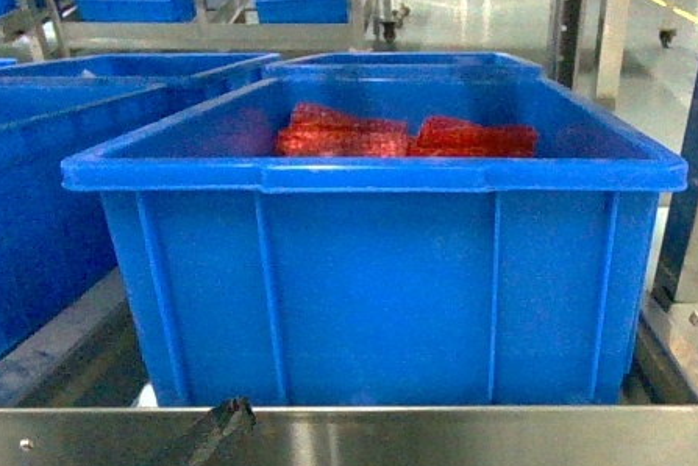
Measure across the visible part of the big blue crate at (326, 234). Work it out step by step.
Actual span ≈ 31.5 cm
Opposite edges: (111, 234), (651, 234)
Apparent span = 651 - 111 = 540 px
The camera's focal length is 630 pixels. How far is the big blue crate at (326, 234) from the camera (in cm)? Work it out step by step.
Distance from the camera = focal length * actual span / apparent span = 630 * 31.5 / 540 = 36.8 cm
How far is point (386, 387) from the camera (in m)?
0.404
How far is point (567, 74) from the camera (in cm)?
103.7
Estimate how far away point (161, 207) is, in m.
0.353
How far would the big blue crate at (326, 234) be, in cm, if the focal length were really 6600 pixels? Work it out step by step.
Distance from the camera = focal length * actual span / apparent span = 6600 * 31.5 / 540 = 385.0 cm
